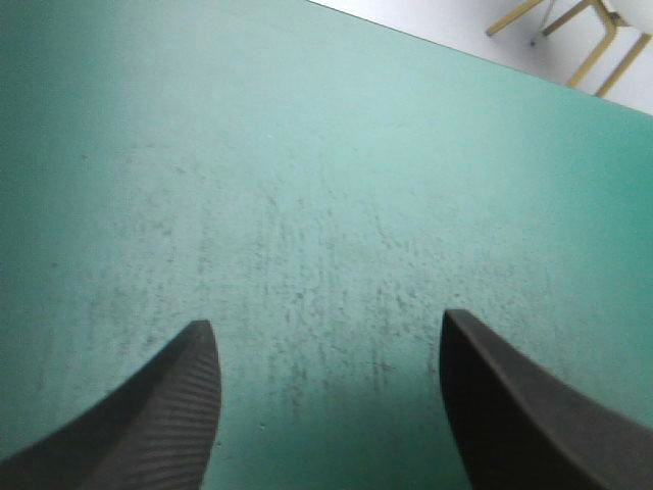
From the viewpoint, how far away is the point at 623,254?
570 millimetres

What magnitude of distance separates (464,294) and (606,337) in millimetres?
170

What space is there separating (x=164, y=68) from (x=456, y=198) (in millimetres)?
289

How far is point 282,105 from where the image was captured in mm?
447

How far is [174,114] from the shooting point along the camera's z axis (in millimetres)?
395

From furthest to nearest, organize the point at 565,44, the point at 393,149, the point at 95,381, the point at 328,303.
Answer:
the point at 565,44
the point at 393,149
the point at 328,303
the point at 95,381

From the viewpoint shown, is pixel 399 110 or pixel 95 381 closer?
pixel 95 381

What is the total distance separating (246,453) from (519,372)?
0.890 feet

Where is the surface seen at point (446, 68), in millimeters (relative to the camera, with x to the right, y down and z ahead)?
(140, -170, 571)

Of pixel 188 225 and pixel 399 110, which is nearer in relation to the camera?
pixel 188 225

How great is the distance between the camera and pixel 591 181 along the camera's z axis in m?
0.603

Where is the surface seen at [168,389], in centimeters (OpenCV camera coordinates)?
(-2.6, 2.9, 8.6)

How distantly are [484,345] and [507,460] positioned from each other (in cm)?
2.1

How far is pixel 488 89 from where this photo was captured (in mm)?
591

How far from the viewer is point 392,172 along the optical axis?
1.545ft

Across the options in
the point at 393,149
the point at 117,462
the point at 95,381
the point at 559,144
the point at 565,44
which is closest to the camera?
the point at 117,462

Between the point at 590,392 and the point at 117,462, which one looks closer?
the point at 117,462

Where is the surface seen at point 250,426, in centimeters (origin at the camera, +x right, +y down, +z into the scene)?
(-4.6, 13.2, 32.4)

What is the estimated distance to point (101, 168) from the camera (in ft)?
1.156

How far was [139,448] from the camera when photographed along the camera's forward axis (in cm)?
7.2

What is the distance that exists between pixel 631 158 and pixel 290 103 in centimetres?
47.9

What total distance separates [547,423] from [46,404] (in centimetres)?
29.1

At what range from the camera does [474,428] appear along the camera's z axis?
9.7 cm
